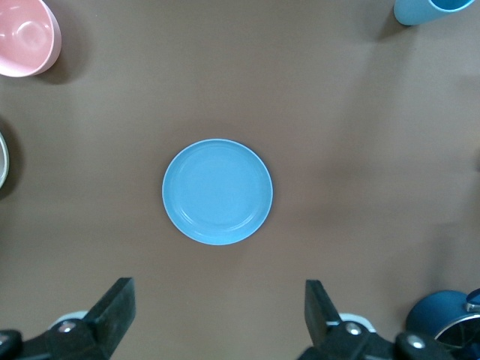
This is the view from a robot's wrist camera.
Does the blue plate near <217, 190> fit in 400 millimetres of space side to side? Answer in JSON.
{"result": true}
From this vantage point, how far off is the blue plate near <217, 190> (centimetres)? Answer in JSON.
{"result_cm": 54.0}
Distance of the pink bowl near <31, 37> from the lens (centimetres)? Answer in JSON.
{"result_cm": 47.9}
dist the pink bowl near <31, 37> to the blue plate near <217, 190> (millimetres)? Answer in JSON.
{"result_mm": 405}
